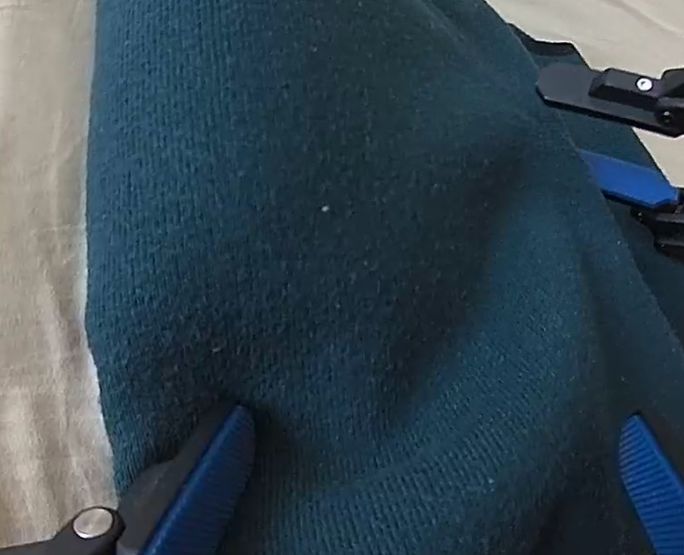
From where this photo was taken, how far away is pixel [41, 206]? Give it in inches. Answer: ~5.6 inches
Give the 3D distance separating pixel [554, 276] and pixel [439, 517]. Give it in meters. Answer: ~0.076 meters
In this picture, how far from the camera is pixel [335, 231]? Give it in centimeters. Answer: ~12.2 centimeters
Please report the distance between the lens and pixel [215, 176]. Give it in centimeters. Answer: ~11.0 centimeters
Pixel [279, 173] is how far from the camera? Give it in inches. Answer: ~4.5 inches
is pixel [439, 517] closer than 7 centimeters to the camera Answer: nope
